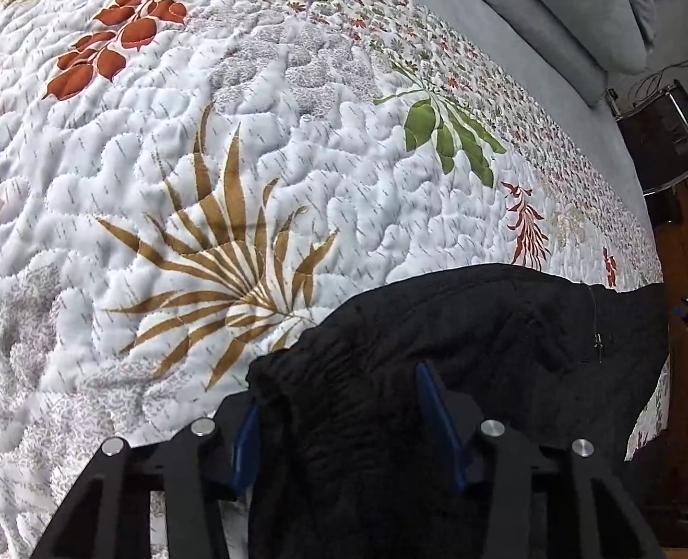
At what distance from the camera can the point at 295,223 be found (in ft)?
0.428

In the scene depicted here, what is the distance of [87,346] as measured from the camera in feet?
0.257

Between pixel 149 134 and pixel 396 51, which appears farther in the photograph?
pixel 396 51

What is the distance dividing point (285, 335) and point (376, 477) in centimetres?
6.6

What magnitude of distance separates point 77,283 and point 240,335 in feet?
0.207

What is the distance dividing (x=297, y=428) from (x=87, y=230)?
4.11 inches

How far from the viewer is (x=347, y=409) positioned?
0.113 meters

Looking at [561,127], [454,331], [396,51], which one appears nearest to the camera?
[454,331]

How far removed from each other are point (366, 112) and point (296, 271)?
10.8 centimetres

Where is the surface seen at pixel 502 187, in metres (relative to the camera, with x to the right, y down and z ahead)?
(0.130, -0.077, 0.234)

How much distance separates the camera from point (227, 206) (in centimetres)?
11.7

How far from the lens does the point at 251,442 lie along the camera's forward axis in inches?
3.16

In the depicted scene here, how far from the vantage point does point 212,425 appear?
0.075 m

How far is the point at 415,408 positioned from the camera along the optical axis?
122 millimetres

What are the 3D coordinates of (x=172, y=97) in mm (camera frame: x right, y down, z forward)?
(-76, -81, 111)

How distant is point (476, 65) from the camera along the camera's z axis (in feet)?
0.927

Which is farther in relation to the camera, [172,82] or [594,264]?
[594,264]
